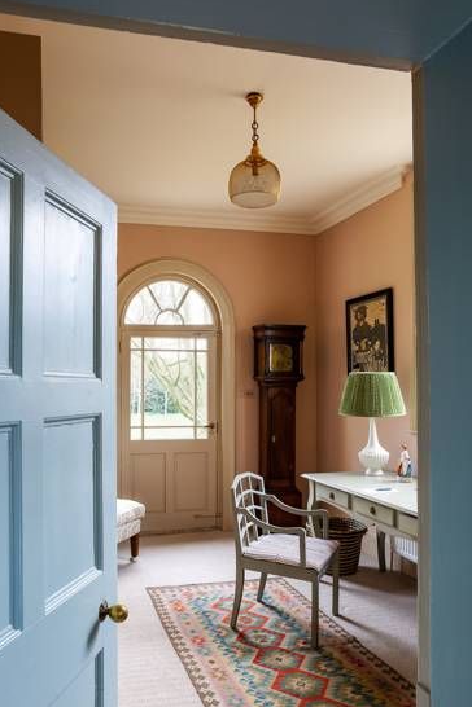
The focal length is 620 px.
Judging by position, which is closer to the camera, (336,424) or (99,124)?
(99,124)

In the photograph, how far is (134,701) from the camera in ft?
8.93

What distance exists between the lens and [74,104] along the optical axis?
11.9 ft

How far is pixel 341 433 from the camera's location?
564cm

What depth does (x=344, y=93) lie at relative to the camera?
11.5ft

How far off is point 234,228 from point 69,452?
4.89m

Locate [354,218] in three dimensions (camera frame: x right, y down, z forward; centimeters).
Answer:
(104, -118, 544)

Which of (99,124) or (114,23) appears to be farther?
(99,124)

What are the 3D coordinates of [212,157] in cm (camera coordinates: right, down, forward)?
(-17, -141, 449)

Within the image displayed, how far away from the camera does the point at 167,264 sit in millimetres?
5837

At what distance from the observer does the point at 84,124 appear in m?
3.92

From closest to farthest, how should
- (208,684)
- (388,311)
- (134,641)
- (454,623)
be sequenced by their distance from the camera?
1. (454,623)
2. (208,684)
3. (134,641)
4. (388,311)

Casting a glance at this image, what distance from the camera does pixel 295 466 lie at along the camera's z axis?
5.92m

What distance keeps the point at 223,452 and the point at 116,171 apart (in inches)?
107

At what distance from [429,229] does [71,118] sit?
3.29 metres

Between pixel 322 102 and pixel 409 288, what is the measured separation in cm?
155

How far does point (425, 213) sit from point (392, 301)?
377 cm

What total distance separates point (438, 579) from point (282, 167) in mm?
4121

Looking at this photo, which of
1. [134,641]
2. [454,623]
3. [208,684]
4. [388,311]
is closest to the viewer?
[454,623]

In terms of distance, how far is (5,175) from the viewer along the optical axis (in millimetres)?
1141

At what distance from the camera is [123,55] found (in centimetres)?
303

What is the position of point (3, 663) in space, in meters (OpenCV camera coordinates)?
(-0.41, 0.55, 1.09)

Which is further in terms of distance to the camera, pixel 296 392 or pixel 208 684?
pixel 296 392
